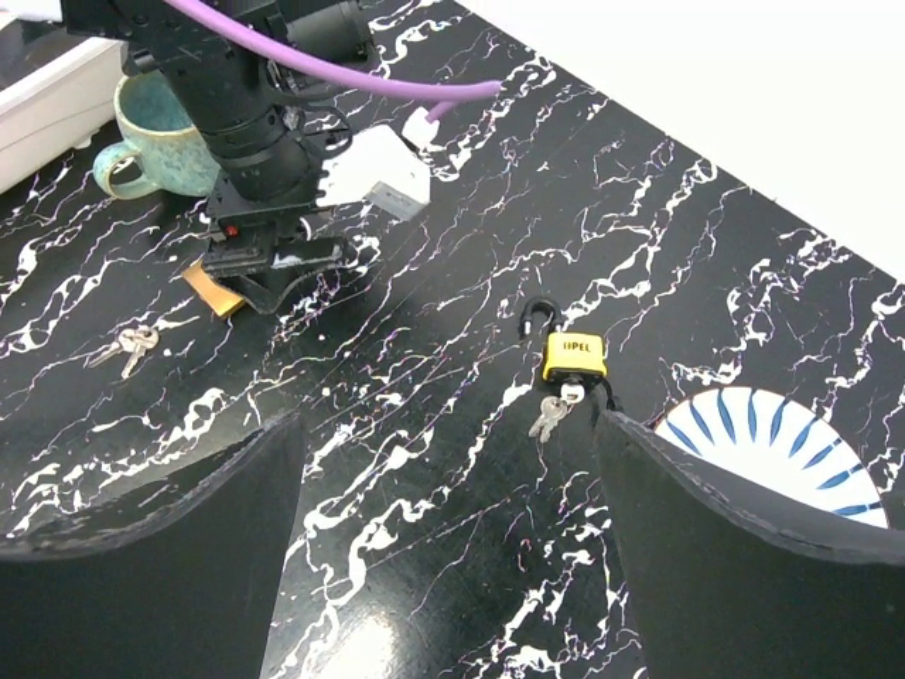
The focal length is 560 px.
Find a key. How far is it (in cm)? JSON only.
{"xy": [555, 409], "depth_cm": 46.1}
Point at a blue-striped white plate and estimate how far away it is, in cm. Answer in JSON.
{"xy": [745, 430], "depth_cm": 46.0}
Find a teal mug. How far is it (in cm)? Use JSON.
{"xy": [161, 140], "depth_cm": 43.3}
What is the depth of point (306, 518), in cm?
41.4
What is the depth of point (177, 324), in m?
0.465
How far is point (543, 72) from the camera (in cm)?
61.7
